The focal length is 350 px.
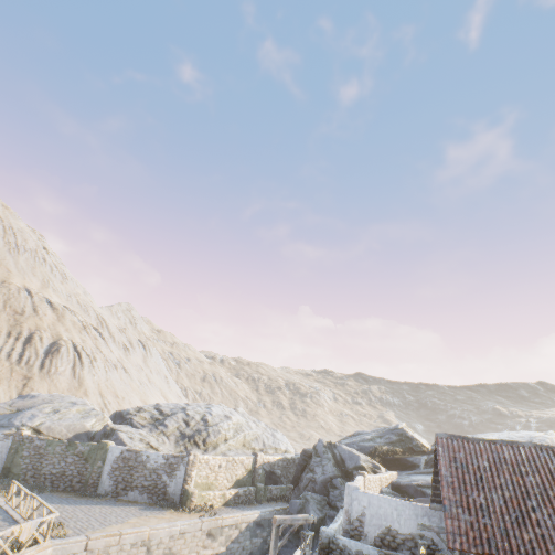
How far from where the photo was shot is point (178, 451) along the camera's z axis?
2861 cm

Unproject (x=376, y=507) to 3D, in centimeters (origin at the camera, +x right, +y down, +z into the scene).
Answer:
(475, 1094, 1570)

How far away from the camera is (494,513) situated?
388 inches

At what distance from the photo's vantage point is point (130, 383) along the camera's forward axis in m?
66.3

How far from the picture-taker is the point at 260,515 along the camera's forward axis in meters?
22.1

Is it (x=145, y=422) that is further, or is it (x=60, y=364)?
(x=60, y=364)

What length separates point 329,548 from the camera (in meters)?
15.5

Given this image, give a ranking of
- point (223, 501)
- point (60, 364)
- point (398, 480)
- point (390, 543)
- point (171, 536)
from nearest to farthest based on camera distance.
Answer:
point (390, 543) < point (171, 536) < point (223, 501) < point (398, 480) < point (60, 364)

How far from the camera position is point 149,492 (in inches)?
888

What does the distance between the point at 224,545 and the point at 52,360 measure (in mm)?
44429

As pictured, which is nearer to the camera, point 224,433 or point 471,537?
point 471,537

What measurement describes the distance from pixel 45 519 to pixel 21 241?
3347 inches

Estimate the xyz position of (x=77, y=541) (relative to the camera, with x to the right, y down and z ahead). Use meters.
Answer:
(-8.50, 11.42, 15.21)

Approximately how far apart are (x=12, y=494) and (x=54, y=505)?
2225 mm

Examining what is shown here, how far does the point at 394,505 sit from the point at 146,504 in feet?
50.7

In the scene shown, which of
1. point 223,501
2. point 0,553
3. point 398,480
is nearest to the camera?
point 0,553

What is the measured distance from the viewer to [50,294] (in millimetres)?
75584

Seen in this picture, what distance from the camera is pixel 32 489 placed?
2313 cm

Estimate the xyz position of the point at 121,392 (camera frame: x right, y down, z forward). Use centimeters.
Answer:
(-2535, 1933, 5951)

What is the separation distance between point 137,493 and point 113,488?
1.70 meters

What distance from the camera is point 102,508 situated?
802 inches

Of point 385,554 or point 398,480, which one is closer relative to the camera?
point 385,554

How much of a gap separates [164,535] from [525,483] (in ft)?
55.3
